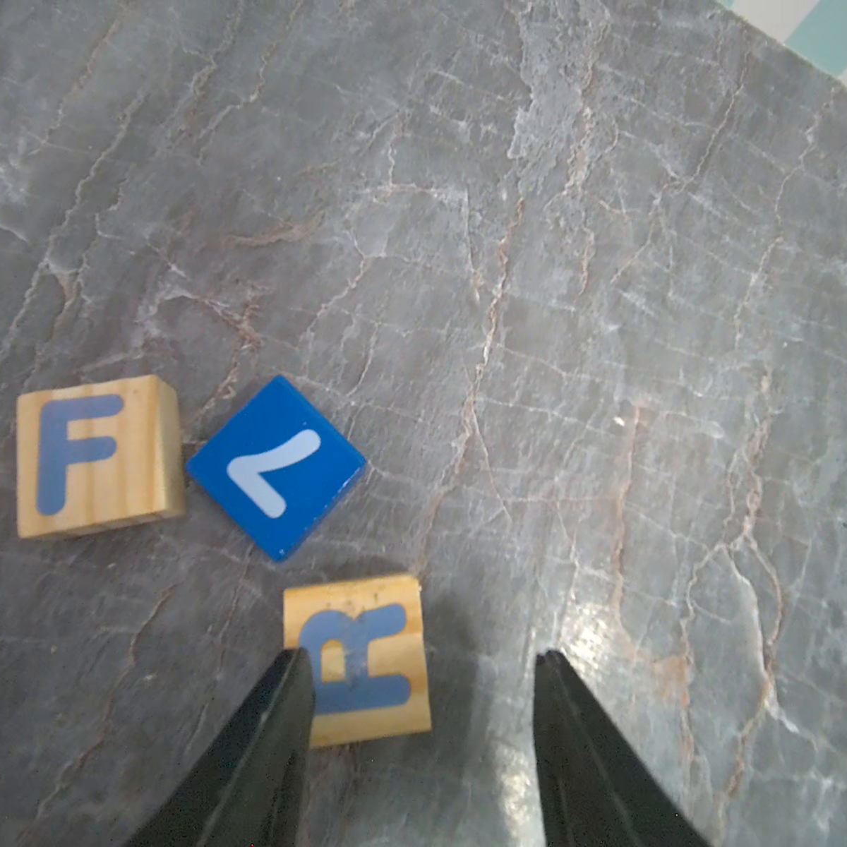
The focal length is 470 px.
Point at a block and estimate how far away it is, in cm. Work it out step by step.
Position in the image: (99, 436)
Edges: (88, 384), (104, 530)
Size in the image = √((104 − 88)² + (530 − 384)²) = 147 px
Physical size ≈ 3.1 cm
Depth = focal length × physical size ÷ size in the image = 470 × 3.1 ÷ 147 = 9.9 cm
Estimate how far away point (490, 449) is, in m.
0.13
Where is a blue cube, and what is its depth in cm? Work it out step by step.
Position in the image: (278, 466)
Edges: (229, 420), (325, 515)
Size in the image = √((325 − 229)² + (515 − 420)²) = 135 px
Physical size ≈ 3.0 cm
Depth = focal length × physical size ÷ size in the image = 470 × 3.0 ÷ 135 = 10.4 cm
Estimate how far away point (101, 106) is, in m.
0.14
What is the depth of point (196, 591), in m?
0.11
